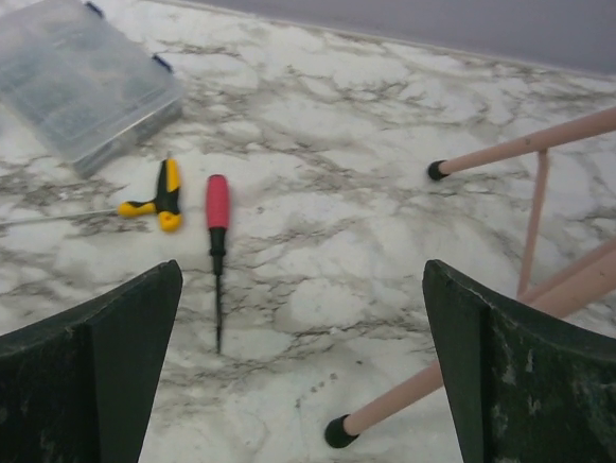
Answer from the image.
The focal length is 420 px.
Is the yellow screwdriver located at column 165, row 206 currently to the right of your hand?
nope
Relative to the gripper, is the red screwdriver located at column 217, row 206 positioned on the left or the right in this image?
left
